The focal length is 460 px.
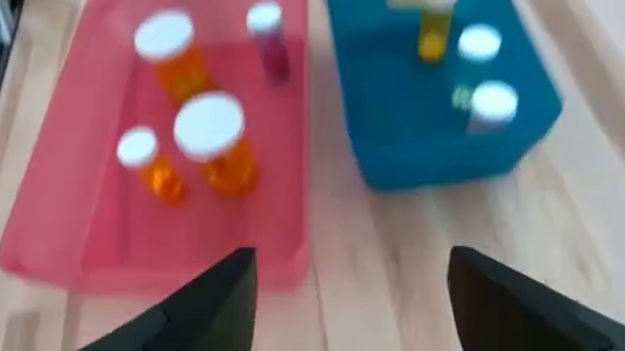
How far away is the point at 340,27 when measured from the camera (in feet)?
1.377

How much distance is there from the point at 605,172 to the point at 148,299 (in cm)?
32.8

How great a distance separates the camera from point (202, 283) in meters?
0.081

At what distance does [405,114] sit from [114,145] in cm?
23.8

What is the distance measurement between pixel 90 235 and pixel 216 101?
14.1cm

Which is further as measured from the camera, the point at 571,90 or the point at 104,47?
the point at 104,47

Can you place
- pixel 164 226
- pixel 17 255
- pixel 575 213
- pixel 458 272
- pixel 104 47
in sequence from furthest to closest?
1. pixel 104 47
2. pixel 164 226
3. pixel 575 213
4. pixel 17 255
5. pixel 458 272

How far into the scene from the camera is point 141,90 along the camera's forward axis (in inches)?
16.39

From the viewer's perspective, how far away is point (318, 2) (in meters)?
0.450

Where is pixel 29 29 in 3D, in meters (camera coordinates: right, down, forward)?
(-0.306, -0.158, 0.483)

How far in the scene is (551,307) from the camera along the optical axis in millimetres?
72

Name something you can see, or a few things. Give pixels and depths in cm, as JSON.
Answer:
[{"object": "blue bin", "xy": [399, 93], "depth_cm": 38.0}, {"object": "pink bin", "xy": [110, 193], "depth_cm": 35.4}]

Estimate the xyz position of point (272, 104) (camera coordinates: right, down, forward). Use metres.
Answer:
(-0.035, -0.060, 0.390)

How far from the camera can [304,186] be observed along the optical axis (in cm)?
32.1

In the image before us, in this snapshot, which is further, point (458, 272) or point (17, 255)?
point (17, 255)

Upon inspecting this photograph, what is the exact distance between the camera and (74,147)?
0.342 metres

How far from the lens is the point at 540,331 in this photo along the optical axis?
68 mm

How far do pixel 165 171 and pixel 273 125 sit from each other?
0.314 ft
